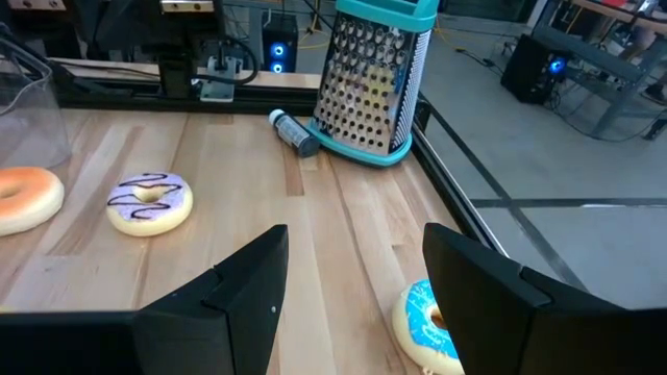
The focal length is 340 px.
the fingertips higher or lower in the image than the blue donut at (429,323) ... higher
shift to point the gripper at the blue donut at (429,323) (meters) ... 0.072 to the right, then 0.149 down
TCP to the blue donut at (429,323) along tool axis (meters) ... 0.128
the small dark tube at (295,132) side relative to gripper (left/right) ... left
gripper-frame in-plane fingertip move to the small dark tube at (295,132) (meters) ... 0.061 to the left, then 0.040 down
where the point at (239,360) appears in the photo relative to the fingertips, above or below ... below
